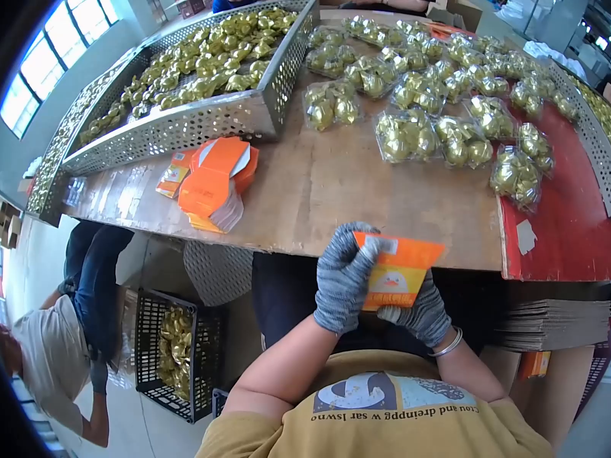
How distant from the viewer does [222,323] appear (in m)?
0.83

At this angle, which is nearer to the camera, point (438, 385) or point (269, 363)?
point (438, 385)

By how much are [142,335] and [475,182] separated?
1145 mm

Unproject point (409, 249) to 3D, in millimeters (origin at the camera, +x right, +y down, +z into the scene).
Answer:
(125, 25, 265)

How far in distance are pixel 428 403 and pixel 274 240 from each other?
0.35 m

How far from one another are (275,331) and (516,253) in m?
0.51

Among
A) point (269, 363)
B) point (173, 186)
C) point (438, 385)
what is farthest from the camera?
point (173, 186)

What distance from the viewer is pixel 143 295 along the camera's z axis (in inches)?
28.30

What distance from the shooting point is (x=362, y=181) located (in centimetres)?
42.2

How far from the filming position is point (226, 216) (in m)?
0.43

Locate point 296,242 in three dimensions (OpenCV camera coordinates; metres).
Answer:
(-0.016, 0.022, 0.406)

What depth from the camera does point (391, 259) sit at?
27.0 centimetres

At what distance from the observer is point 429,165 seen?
41.2cm

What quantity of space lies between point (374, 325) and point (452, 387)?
27.0cm

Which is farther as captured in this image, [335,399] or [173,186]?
[173,186]

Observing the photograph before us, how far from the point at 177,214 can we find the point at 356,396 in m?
0.48

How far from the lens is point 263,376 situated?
0.29 m

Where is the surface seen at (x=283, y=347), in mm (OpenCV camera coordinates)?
(-34, 160, 291)

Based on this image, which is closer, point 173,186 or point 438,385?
point 438,385

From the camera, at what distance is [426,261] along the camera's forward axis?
26.3 centimetres

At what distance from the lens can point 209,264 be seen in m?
0.89

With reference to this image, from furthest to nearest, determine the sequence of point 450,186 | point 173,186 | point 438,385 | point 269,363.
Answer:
point 173,186, point 450,186, point 269,363, point 438,385

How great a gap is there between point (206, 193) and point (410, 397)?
0.45 metres
